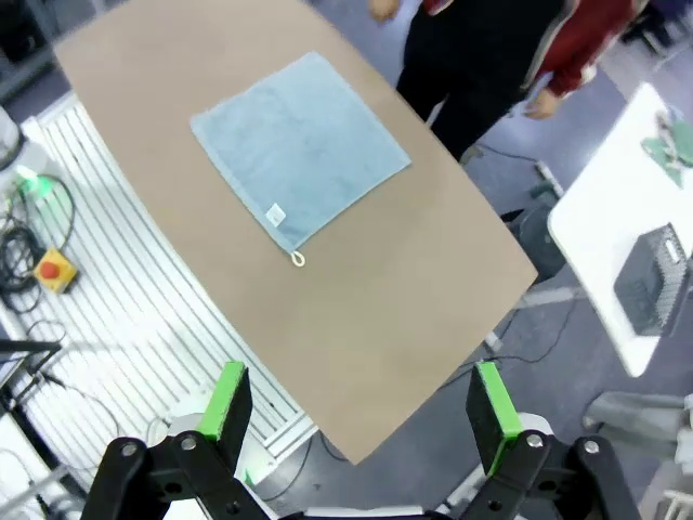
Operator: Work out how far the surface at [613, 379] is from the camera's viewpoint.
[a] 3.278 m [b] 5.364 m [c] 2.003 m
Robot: c
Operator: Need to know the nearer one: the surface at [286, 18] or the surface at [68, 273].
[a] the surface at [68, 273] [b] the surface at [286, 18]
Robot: a
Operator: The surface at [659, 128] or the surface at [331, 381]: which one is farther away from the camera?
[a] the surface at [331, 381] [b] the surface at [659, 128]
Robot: b
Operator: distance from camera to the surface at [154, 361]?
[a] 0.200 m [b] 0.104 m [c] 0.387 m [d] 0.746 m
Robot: d
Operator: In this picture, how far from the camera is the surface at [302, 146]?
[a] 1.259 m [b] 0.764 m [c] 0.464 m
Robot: b
